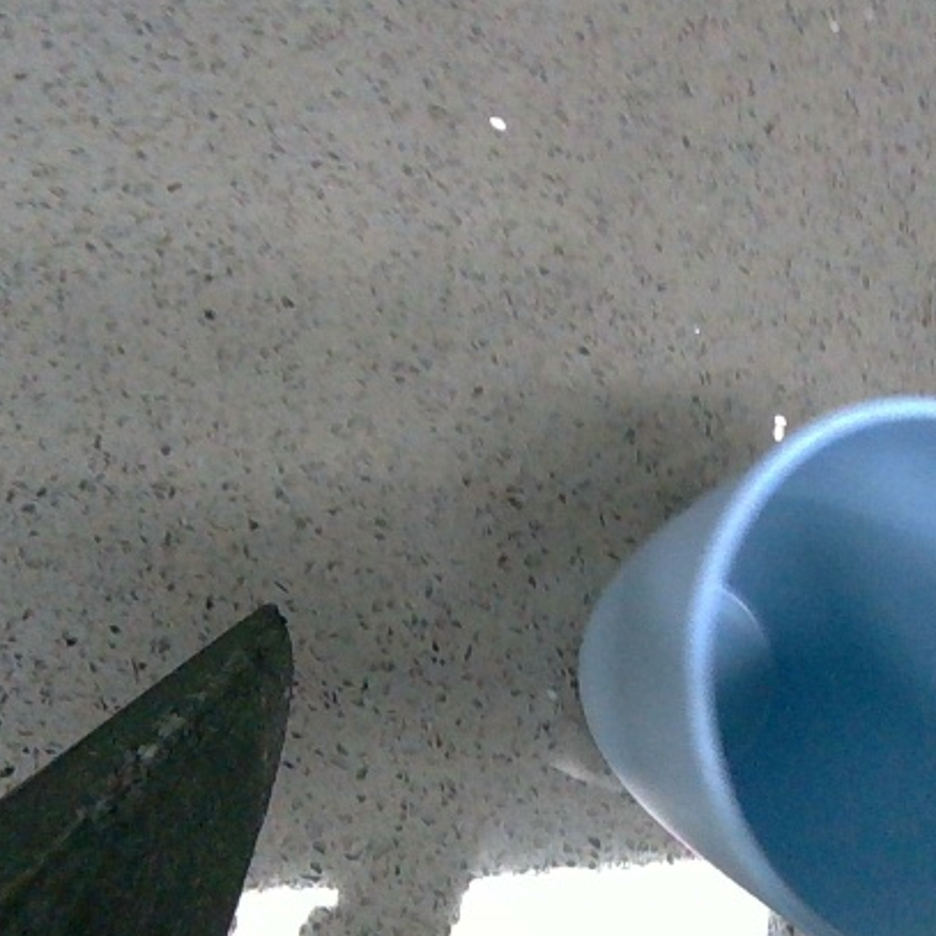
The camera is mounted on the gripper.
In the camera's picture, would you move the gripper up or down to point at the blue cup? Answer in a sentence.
Shift down.

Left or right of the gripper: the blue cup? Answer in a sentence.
The answer is right.

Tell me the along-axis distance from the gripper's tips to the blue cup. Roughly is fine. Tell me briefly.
Approx. 8 cm.

